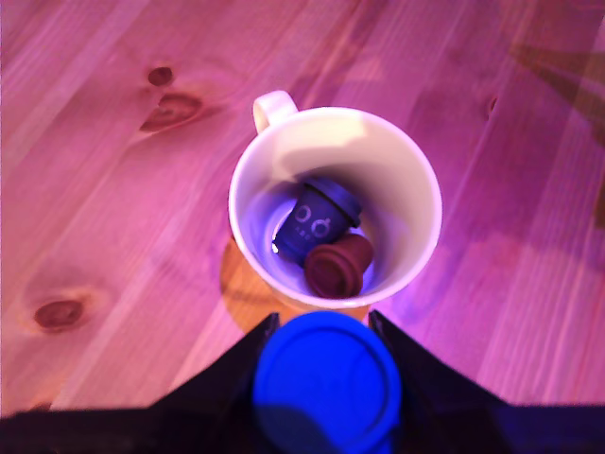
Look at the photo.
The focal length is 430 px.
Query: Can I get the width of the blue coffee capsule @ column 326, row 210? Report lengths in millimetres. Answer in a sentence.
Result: To grasp the blue coffee capsule @ column 326, row 210, the gripper must open about 27 mm.
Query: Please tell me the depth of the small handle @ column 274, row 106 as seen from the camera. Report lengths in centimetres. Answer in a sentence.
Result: Along the camera's viewing axis, the small handle @ column 274, row 106 is 18.7 cm out.
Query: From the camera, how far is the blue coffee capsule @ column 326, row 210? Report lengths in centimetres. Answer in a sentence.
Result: From the viewpoint of this photo, the blue coffee capsule @ column 326, row 210 is 20.6 cm away.
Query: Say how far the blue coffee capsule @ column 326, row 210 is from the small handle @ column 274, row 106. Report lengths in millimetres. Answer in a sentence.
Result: The estimated distance from the small handle @ column 274, row 106 to the blue coffee capsule @ column 326, row 210 is 54 mm.
